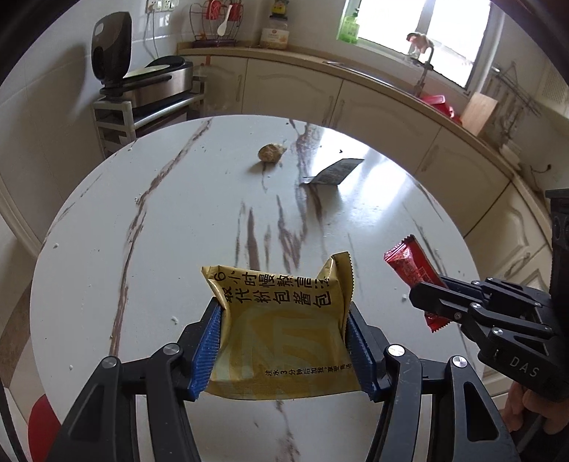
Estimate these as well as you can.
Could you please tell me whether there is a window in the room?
Yes, there is a window in the room.
Which of these two is further from the camera: the yellow sauce packet at pixel x=282, y=328, the crumpled brown paper ball at pixel x=270, y=152?
The crumpled brown paper ball
Tell me the distance between the camera and the spot at x=255, y=284.
Around 0.103m
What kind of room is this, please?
A kitchen
How far apart are the grill appliance at pixel x=149, y=85 and the yellow sauce packet at pixel x=282, y=328 in real space, point to point?
Around 0.958m
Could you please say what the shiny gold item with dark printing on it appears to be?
It appears to be a printed wrapper or packet.
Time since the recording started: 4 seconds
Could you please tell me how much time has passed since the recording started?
4 seconds
